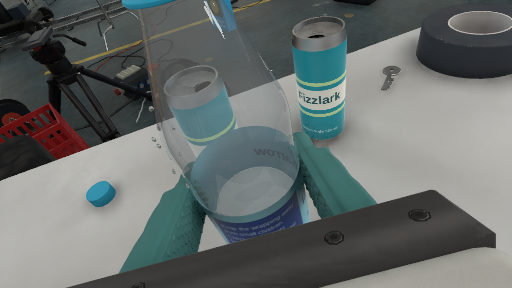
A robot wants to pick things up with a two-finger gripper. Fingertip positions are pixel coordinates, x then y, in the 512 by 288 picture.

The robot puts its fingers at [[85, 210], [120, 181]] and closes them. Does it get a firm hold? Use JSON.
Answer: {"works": true}

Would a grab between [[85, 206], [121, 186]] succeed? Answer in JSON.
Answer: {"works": true}

